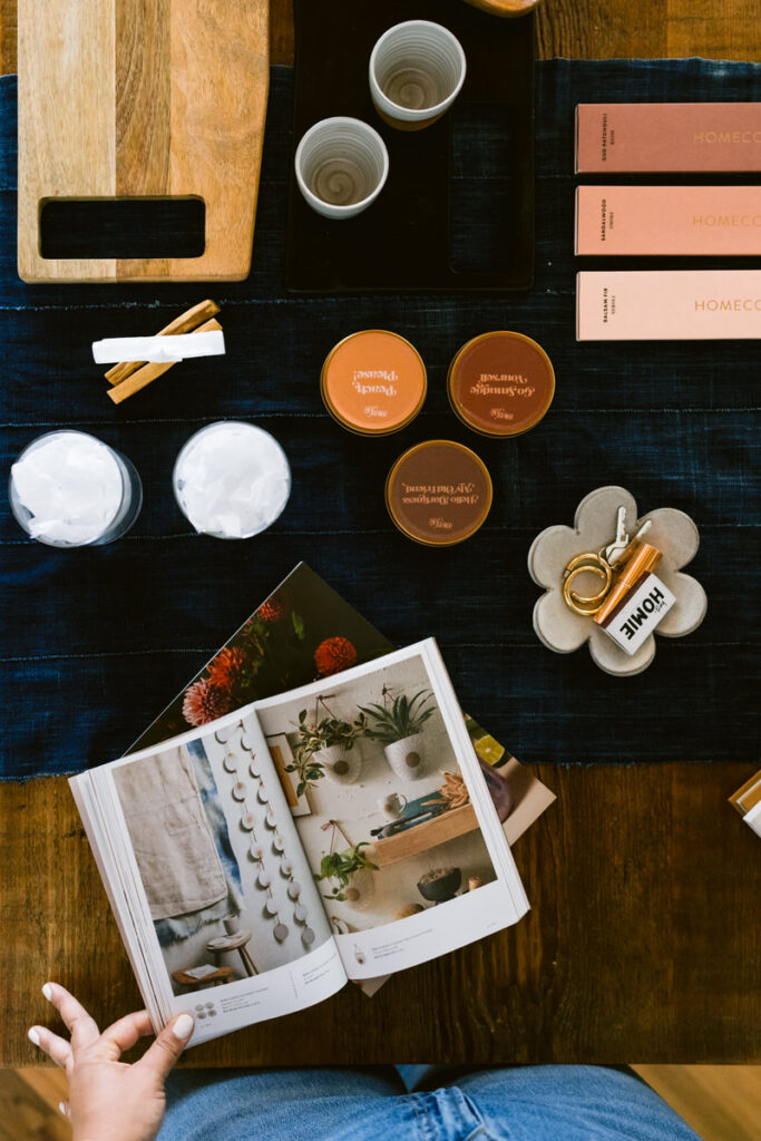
Q: distance between the terracotta tin lid at (373,382) and the palo santo stick bundle at (154,371)?
(A) 4 inches (B) 6 inches
=> B
What distance separates the open magazine at (302,845) from the flower-shaped ceramic tray at (592,538)?
(A) 21 inches (B) 37 inches (C) 12 inches
=> C
is the open magazine at (302,845) closer than 10 inches to the camera
(A) No (B) Yes
=> A
